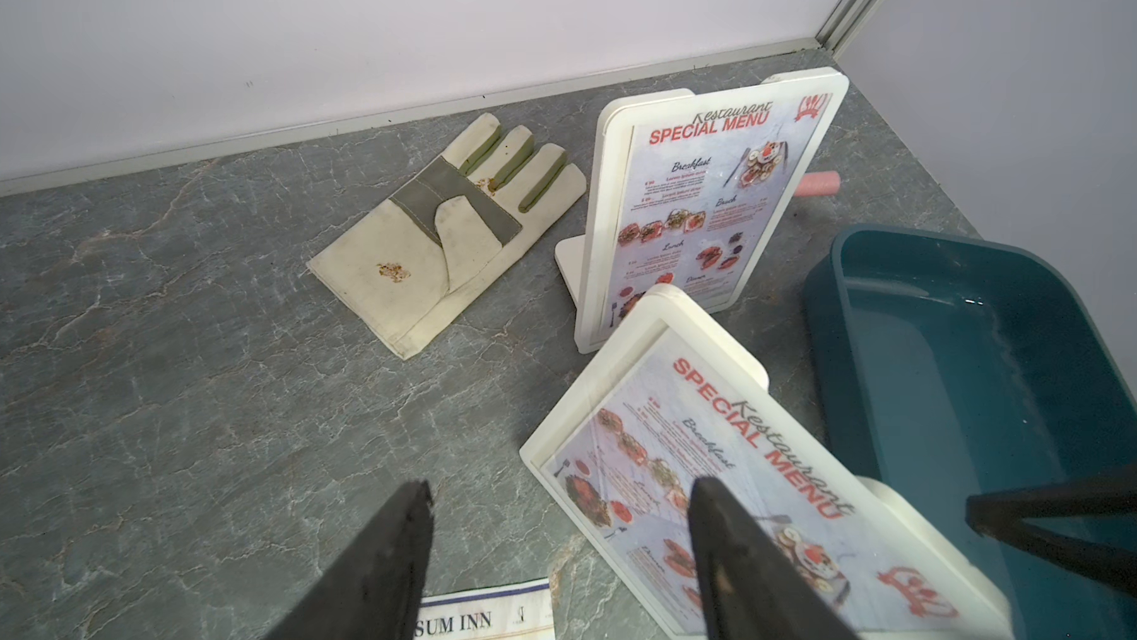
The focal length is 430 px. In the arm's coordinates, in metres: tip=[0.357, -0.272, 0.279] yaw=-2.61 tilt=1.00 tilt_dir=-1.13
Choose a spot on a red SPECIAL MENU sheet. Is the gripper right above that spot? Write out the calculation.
Red SPECIAL MENU sheet: at (674, 428)
Where the gripper would land: (502, 521)
Offset right in the picture ≈ 0.070 m
Offset up in the picture ≈ 0.033 m
Picture right, in the arm's axes = (cos(yaw), sin(yaw)) = (cos(-2.61), sin(-2.61)) = (-0.862, -0.507)
Picture up, in the arm's axes = (-sin(yaw), cos(yaw)) = (0.507, -0.862)
Move = offset right · picture right + offset up · picture up = 0.070 · (-0.862, -0.507) + 0.033 · (0.507, -0.862) = (-0.044, -0.064) m
Goal = tip + move = (0.357, -0.272) + (-0.044, -0.064) = (0.313, -0.336) m
Distance to move = √((-0.044)² + (-0.064)²) = 0.078 m
Lined up (within 0.02 m)? 0.078 ≥ 0.02, so no
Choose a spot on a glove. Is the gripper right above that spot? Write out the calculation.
Glove: at (414, 262)
Where the gripper would land: (502, 521)
Offset right in the picture ≈ -0.095 m
Offset up in the picture ≈ 0.197 m
Picture right, in the arm's axes = (cos(yaw), sin(yaw)) = (cos(-2.61), sin(-2.61)) = (-0.862, -0.507)
Picture up, in the arm's axes = (-sin(yaw), cos(yaw)) = (0.507, -0.862)
Move = offset right · picture right + offset up · picture up = -0.095 · (-0.862, -0.507) + 0.197 · (0.507, -0.862) = (0.182, -0.122) m
Goal = tip + move = (0.357, -0.272) + (0.182, -0.122) = (0.539, -0.394) m
Distance to move = √(0.182² + (-0.122)²) = 0.219 m
Lined up (within 0.02 m)? 0.219 ≥ 0.02, so no
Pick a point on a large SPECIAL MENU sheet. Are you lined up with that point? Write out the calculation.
Large SPECIAL MENU sheet: at (712, 165)
Where the gripper would land: (502, 521)
Offset right in the picture ≈ 0.117 m
Offset up in the picture ≈ 0.187 m
Picture right, in the arm's axes = (cos(yaw), sin(yaw)) = (cos(-2.61), sin(-2.61)) = (-0.862, -0.507)
Picture up, in the arm's axes = (-sin(yaw), cos(yaw)) = (0.507, -0.862)
Move = offset right · picture right + offset up · picture up = 0.117 · (-0.862, -0.507) + 0.187 · (0.507, -0.862) = (-0.006, -0.221) m
Goal = tip + move = (0.357, -0.272) + (-0.006, -0.221) = (0.351, -0.493) m
Distance to move = √((-0.006)² + (-0.221)²) = 0.221 m
Lined up (within 0.02 m)? 0.221 ≥ 0.02, so no
